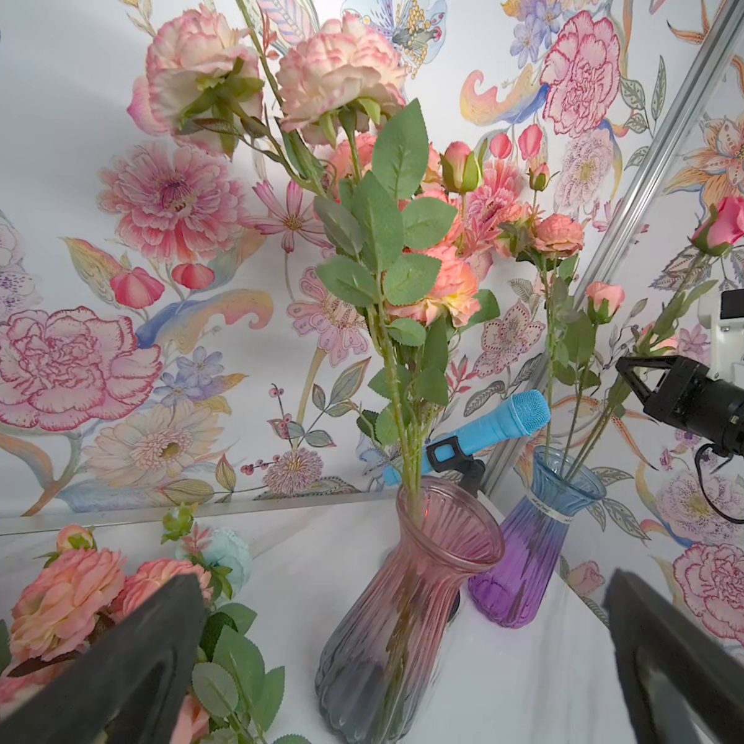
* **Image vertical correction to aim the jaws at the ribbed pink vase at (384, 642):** down
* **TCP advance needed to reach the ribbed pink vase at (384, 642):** 15.2 centimeters
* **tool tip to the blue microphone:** 40.1 centimeters
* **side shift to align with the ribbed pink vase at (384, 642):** left 1.8 centimeters
